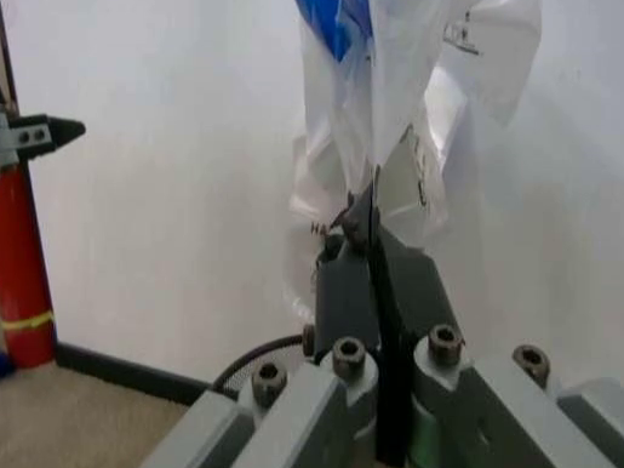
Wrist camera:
**Question:** Let me know the depth of the spot at (47, 364). Give it in mm. Reply in plain English.
**Answer:** Seen from the camera, the spot at (47, 364) lies at a depth of 972 millimeters.

**Question:** In terms of depth, which comes first from the camera: the spot at (120, 325) or the spot at (221, 92)? Reply in plain English.
**Answer:** Checking the spot at (120, 325) against the spot at (221, 92), the one with less depth is the spot at (221, 92).

**Question:** Depth of the spot at (212, 197) from the viewer, in mm? Reply in plain English.
**Answer:** The camera is separated from the spot at (212, 197) by 711 millimeters.

**Question:** What depth would a depth sensor at the camera report for the spot at (281, 89), in mm? Reply in plain English.
**Answer:** The spot at (281, 89) is at a depth of 628 millimeters.

**Question:** I'd like the distance from the camera to the spot at (167, 150). Give it in mm. Reply in plain English.
**Answer:** From the viewpoint of this photo, the spot at (167, 150) is 732 millimeters away.

